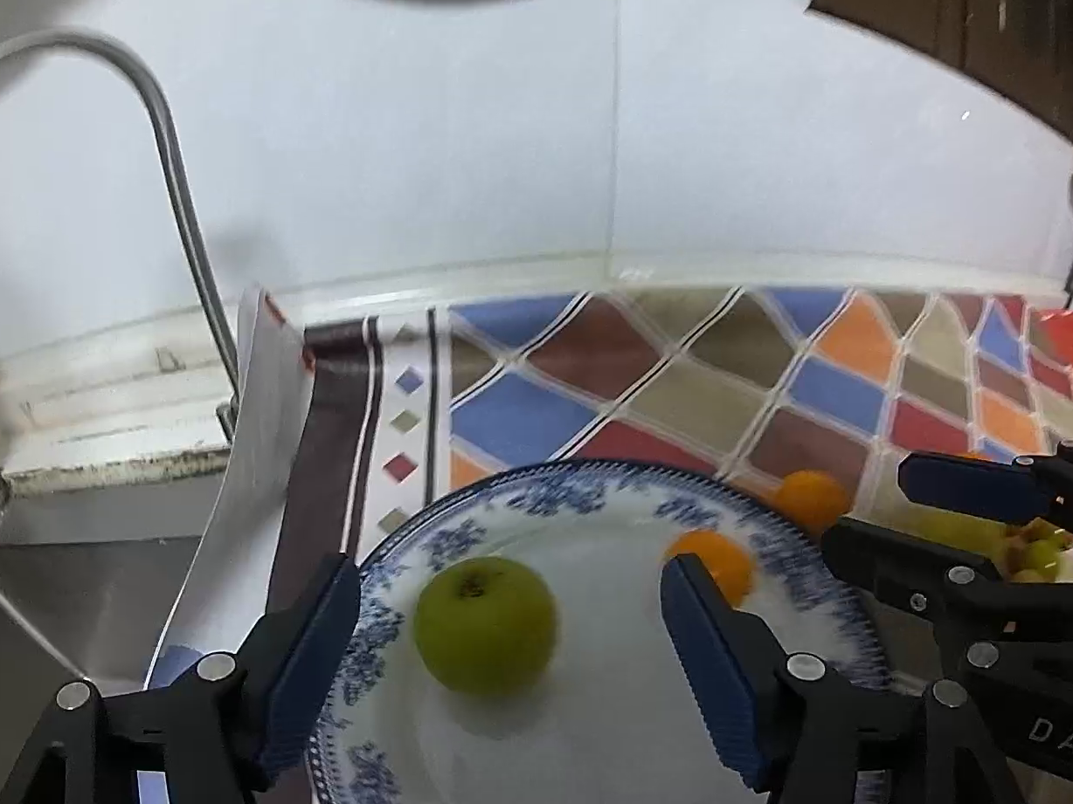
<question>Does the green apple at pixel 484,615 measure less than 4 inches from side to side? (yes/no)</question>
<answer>Yes.</answer>
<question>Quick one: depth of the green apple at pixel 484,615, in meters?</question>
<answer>Approx. 0.159 meters.</answer>
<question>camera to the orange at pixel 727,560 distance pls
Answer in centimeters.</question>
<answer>Approx. 19.3 centimeters.</answer>
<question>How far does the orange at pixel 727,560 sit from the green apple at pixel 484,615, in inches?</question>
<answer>Approx. 3.9 inches.</answer>
